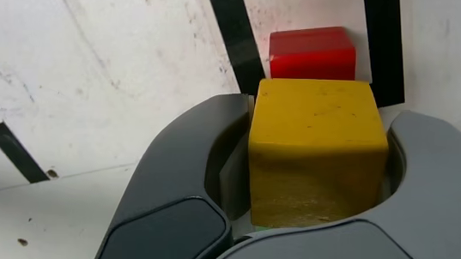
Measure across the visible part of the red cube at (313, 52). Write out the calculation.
Real span ≈ 4.0 cm
Edges: (269, 51), (355, 53)
Span in pixels = √((355 − 269)² + (53 − 51)²) = 86 px
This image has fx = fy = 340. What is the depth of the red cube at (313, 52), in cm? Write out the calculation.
Distance = focal length × real span / span in pixels = 340 × 4.0 / 86 = 15.8 cm
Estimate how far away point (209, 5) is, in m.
0.183
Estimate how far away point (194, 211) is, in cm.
7.3
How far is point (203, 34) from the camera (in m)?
0.192
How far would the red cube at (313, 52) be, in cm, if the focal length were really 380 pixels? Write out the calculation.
Distance = focal length × real span / span in pixels = 380 × 4.0 / 86 = 17.7 cm
